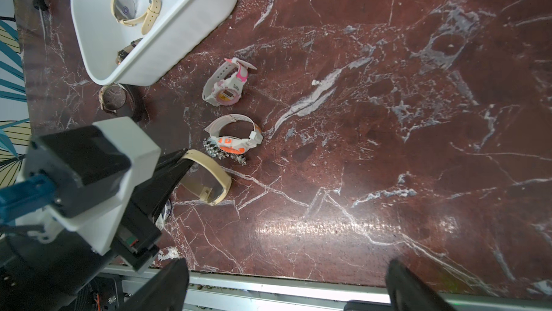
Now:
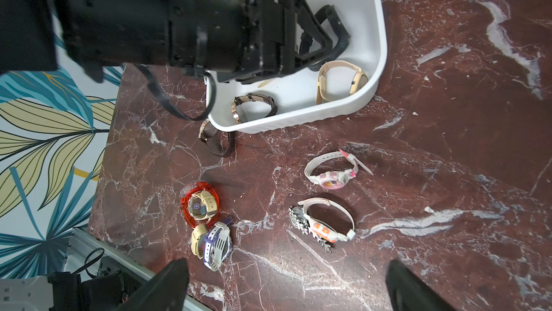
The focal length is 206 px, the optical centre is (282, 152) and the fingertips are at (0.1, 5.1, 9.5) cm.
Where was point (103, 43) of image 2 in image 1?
out of view
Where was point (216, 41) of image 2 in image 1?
out of view
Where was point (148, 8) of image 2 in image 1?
out of view
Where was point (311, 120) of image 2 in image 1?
[193, 41]
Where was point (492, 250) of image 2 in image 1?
[370, 93]
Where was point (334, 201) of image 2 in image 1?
[236, 114]
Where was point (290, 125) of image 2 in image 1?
[180, 57]
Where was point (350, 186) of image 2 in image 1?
[248, 94]
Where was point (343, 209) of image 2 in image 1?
[246, 117]
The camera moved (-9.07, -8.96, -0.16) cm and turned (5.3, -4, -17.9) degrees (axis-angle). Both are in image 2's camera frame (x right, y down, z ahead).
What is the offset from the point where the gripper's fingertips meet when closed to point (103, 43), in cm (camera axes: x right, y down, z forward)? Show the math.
In image 1: out of view, so can't triangulate
Estimated depth ≈ 12.6 cm
Right of the camera ≈ -11.0 cm
Down from the camera ≈ -6.3 cm
From the fingertips = (right, down, depth) - fingertips = (-11.0, -6.3, 12.6) - (0.1, 5.1, 9.5) = (-11.1, -11.4, 3.1) cm
Between the fingers? no
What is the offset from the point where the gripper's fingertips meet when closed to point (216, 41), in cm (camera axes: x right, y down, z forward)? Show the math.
In image 1: out of view, so can't triangulate
Estimated depth ≈ 15.6 cm
Right of the camera ≈ -5.0 cm
Down from the camera ≈ -7.9 cm
From the fingertips = (right, down, depth) - fingertips = (-5.0, -7.9, 15.6) - (0.1, 5.1, 9.5) = (-5.1, -13.0, 6.1) cm
Between the fingers? no
